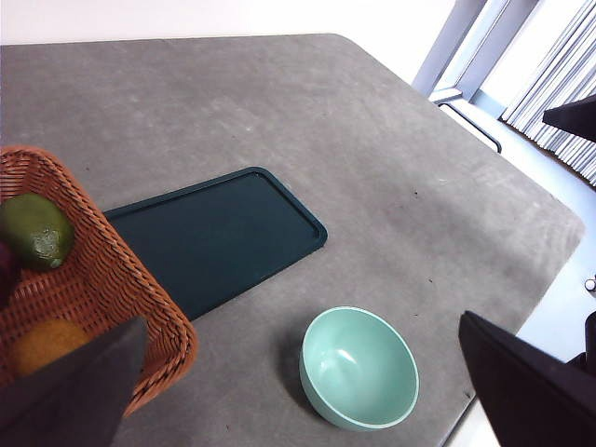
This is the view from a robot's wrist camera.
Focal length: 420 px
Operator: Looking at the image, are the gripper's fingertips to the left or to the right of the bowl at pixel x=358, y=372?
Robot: Left.
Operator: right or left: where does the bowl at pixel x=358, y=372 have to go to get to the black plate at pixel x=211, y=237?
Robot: Left.
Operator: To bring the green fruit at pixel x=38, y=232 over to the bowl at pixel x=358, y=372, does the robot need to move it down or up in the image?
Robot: Down.
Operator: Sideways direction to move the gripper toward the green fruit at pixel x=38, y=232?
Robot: Left.
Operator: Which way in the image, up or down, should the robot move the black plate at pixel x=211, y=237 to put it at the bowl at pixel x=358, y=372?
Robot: Down.
